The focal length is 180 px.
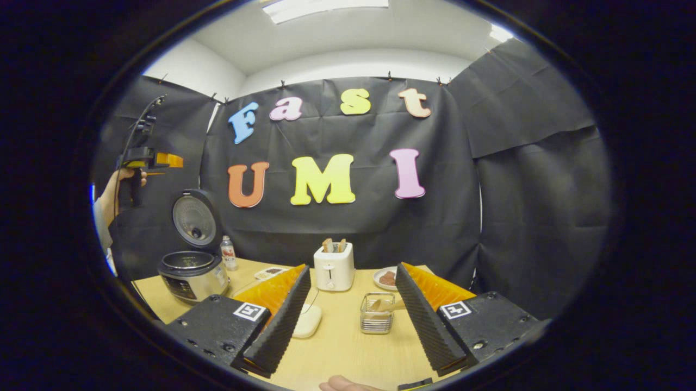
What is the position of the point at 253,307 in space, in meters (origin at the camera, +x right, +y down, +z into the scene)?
(-0.053, 0.068, 0.068)

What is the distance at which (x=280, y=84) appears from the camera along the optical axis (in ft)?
3.85

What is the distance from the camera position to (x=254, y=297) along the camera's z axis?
84 mm

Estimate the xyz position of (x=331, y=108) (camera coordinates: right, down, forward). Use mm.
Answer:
(-117, -682, 1021)

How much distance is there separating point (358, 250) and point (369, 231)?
13.3 cm

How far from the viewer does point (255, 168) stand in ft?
3.18

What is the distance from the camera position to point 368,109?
1005 mm

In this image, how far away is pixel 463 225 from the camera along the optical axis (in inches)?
32.62

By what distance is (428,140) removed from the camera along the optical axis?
0.90 metres

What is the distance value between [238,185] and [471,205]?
55.92 inches

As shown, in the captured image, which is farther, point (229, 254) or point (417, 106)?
point (417, 106)

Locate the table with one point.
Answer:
(348,347)

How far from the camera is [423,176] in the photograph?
0.89 m

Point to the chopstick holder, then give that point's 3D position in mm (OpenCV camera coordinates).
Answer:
[377, 313], at (63, 290, 309)

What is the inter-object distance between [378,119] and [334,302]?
1.10 m

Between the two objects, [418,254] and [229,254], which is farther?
[418,254]

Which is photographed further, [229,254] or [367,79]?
[367,79]

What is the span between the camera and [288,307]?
0.279 feet

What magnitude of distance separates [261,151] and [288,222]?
549mm
